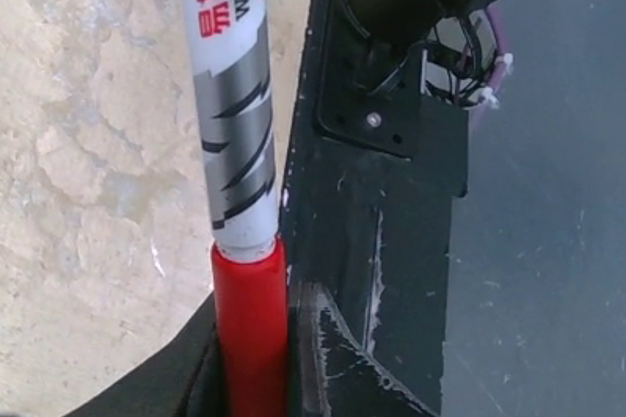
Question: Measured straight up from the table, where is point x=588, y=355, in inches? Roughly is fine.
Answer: About 0 inches.

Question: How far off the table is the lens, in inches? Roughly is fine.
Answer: About 13 inches.

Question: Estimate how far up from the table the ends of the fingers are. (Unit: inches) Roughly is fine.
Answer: About 8 inches.

